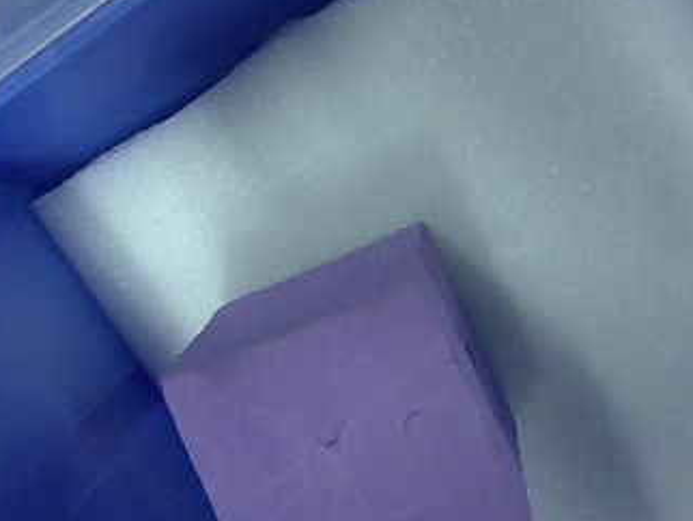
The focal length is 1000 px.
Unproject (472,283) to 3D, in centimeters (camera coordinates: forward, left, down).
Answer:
(25.8, -3.2, 0.6)

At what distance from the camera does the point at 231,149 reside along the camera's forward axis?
259 millimetres

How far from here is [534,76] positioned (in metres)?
0.245

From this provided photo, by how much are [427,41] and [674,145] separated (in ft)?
0.216

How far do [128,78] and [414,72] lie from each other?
0.071 metres

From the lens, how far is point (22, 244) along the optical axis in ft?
0.833

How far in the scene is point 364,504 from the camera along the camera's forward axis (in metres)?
0.207

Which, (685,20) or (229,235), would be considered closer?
(685,20)

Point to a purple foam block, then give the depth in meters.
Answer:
(349,423), 0.204 meters

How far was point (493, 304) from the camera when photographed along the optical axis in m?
0.258

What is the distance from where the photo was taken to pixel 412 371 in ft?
0.656

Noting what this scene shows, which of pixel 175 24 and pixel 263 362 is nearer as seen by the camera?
pixel 263 362

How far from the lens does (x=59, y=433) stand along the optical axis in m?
0.228

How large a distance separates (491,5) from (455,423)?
0.345 feet

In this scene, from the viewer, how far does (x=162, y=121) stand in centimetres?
26.6

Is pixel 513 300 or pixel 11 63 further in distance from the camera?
pixel 513 300

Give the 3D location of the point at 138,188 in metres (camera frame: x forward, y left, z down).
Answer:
(0.264, 0.055, -0.019)

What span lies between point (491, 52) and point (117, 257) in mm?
113
